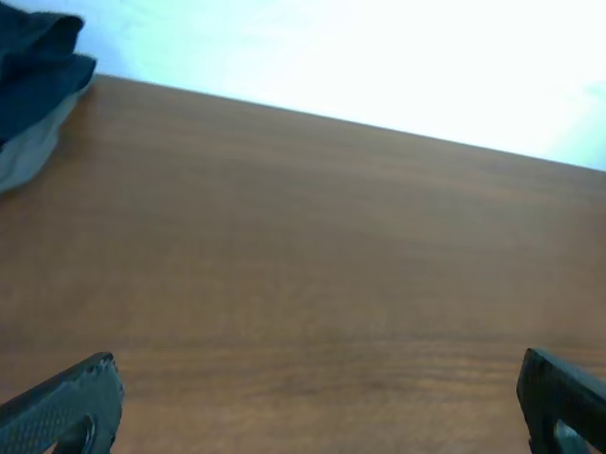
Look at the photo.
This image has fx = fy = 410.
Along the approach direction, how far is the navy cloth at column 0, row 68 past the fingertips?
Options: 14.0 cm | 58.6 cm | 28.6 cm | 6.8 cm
28.6 cm
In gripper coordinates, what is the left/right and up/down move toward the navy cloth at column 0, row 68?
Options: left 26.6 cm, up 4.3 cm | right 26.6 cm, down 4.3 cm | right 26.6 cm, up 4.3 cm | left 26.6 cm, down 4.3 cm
left 26.6 cm, up 4.3 cm
